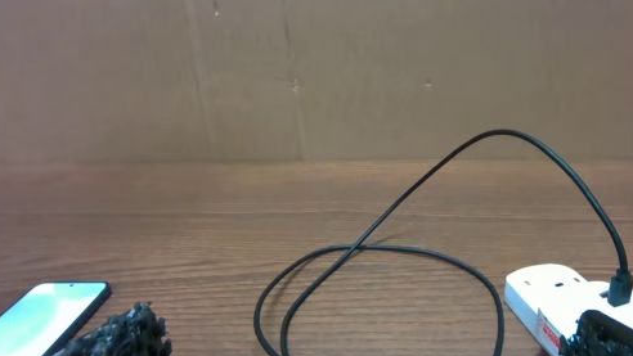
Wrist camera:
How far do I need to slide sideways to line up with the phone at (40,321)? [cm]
27.9 centimetres to the left, more or less.
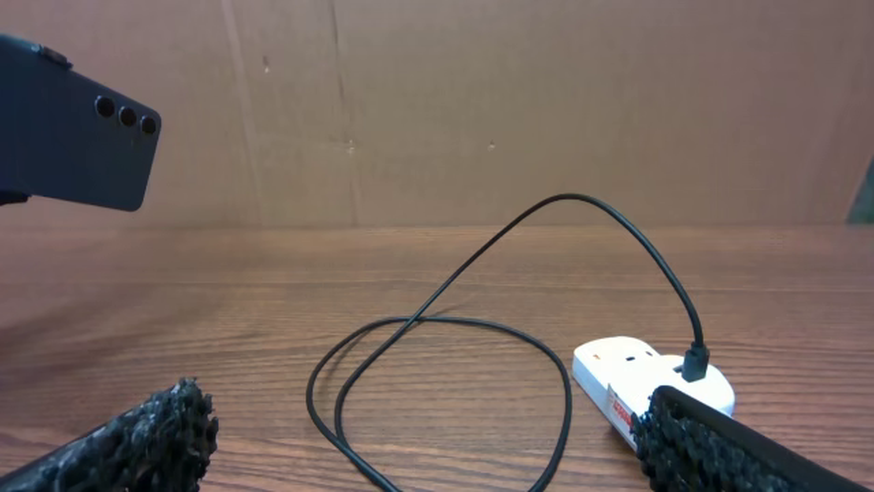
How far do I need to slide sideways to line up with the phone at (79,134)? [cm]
21.4 centimetres to the left, more or less.
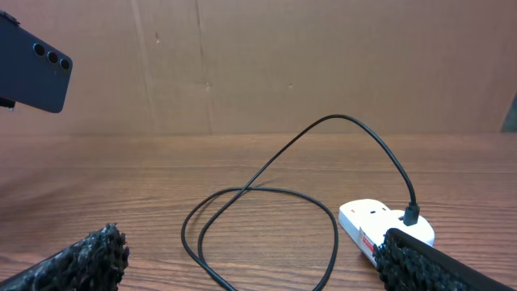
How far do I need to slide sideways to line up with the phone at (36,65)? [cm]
24.9 centimetres to the left, more or less.
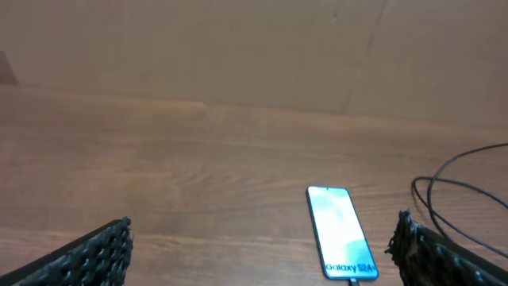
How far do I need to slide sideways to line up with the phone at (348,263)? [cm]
12.9 centimetres to the right, more or less.
